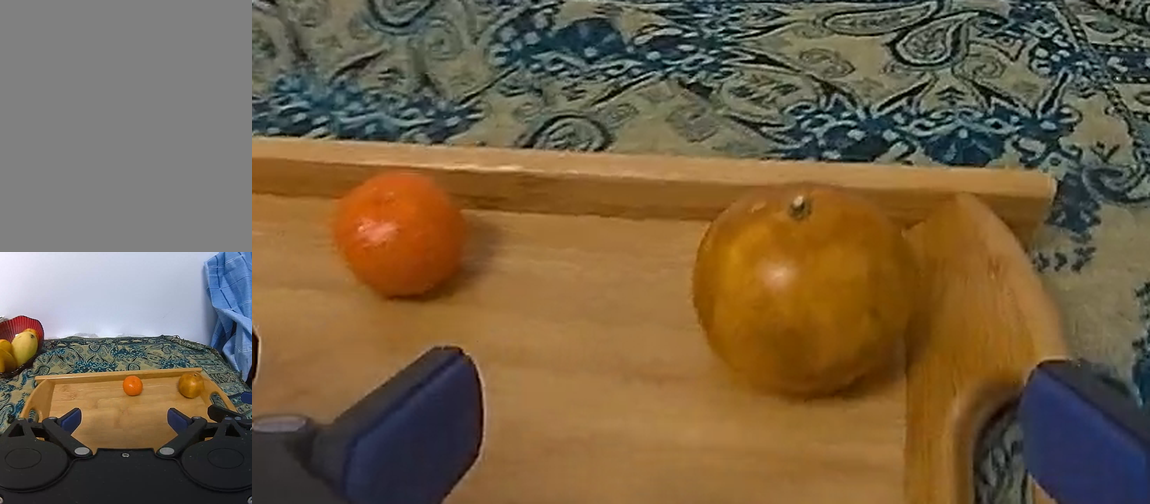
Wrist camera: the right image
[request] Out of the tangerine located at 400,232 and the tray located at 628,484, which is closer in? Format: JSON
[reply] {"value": "tray"}
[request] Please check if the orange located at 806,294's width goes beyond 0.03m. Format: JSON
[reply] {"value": true}
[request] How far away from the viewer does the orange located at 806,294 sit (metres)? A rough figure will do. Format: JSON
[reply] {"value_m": 0.23}
